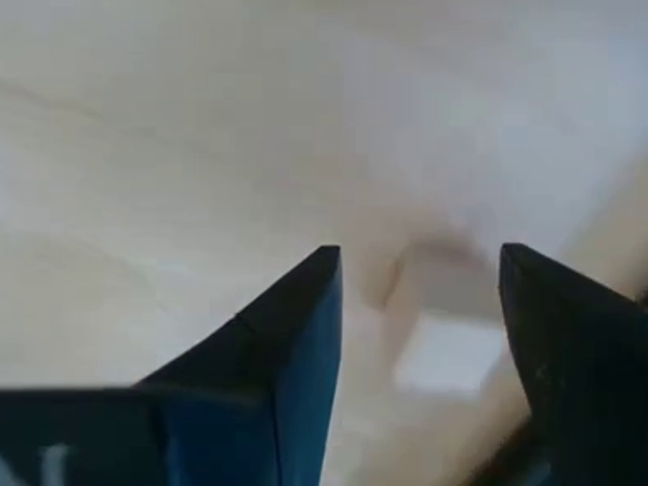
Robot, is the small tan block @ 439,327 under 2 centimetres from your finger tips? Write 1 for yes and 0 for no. 0
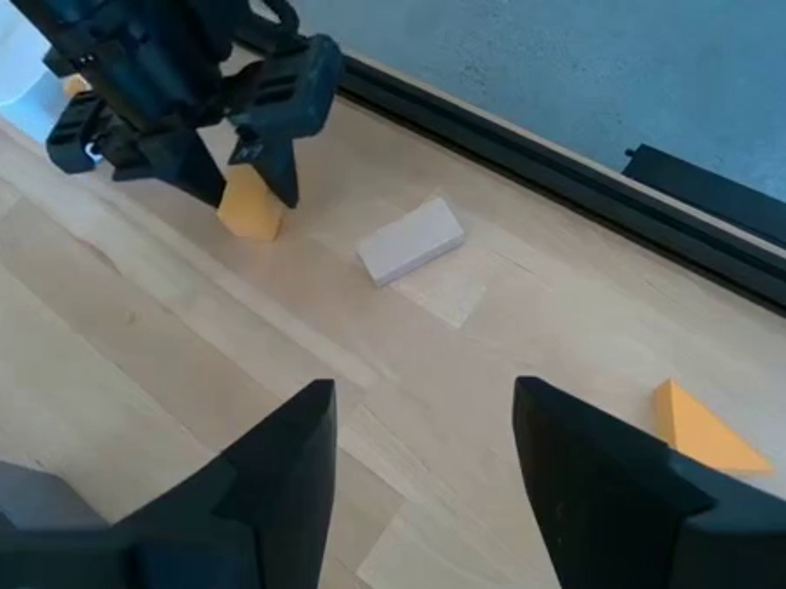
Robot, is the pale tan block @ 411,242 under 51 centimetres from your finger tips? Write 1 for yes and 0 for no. 1
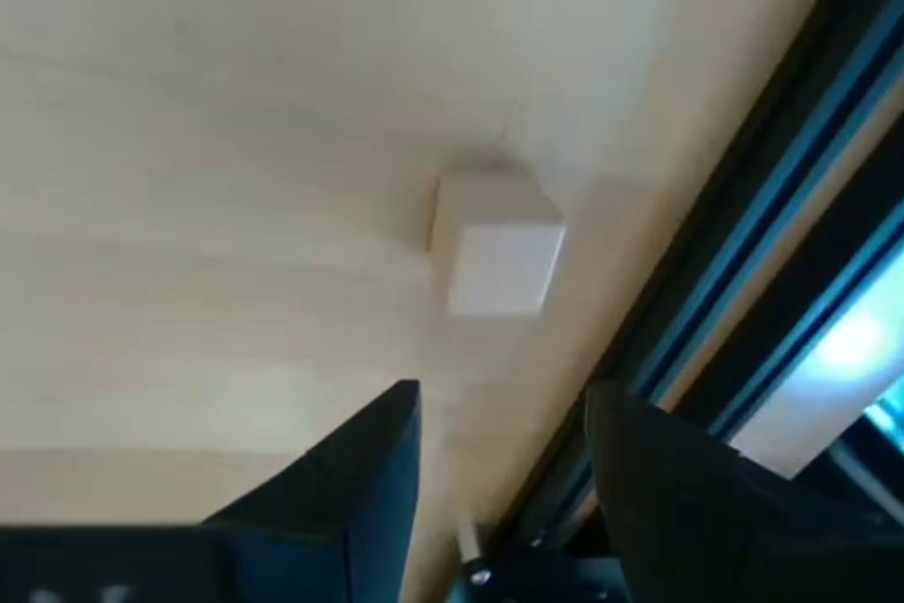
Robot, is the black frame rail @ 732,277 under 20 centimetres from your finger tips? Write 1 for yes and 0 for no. 1
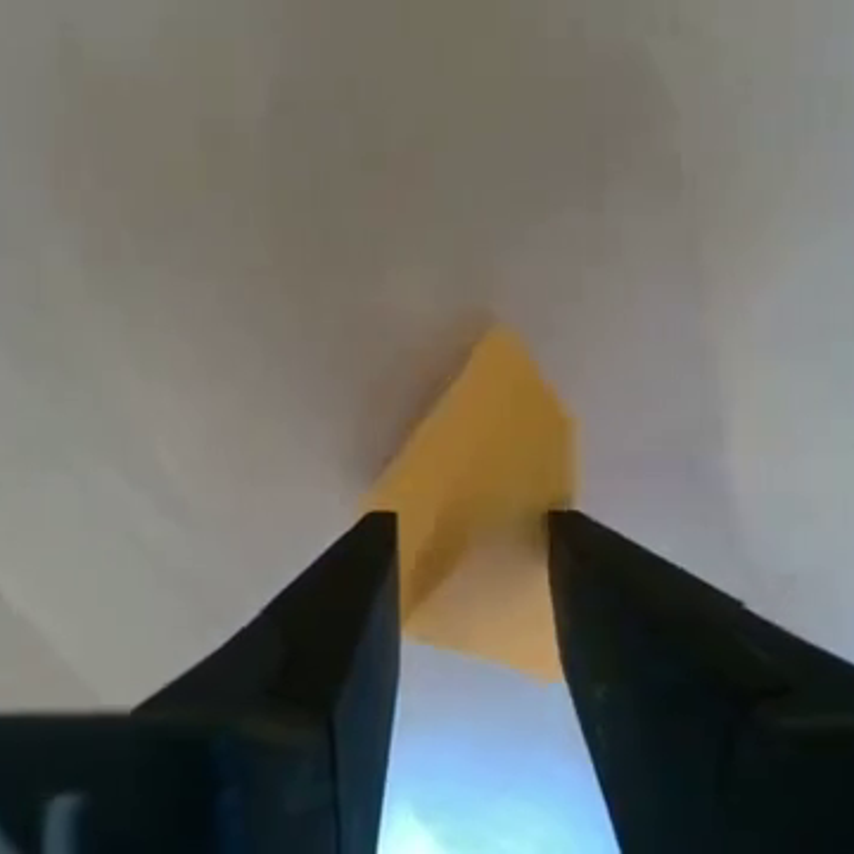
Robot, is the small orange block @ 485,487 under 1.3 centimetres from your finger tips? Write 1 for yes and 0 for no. 0
